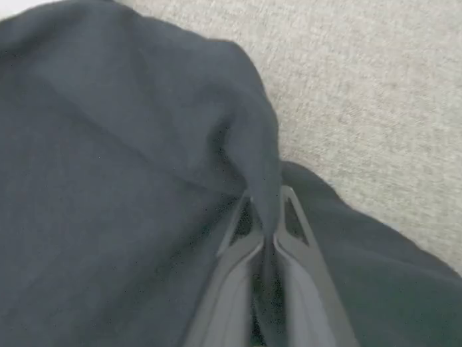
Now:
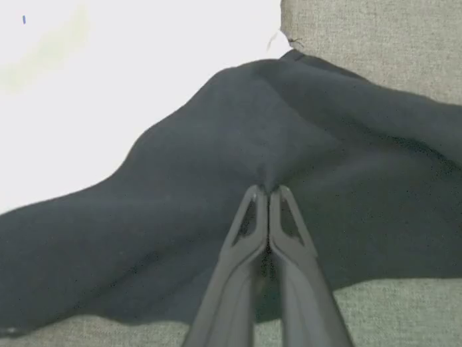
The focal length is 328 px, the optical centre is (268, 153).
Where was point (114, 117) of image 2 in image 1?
out of view
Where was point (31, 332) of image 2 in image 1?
out of view
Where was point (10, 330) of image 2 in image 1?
out of view
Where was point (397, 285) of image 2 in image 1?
out of view
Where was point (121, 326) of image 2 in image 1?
out of view
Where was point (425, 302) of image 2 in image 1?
out of view
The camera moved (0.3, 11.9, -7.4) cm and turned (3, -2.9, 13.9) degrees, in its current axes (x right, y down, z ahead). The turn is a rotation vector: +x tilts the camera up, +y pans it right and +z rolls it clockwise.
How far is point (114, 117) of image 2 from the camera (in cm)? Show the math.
In image 1: out of view, so can't triangulate
Depth by eye ≈ 15.3 cm
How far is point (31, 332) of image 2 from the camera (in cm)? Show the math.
In image 1: out of view, so can't triangulate
Depth by eye ≈ 12.4 cm
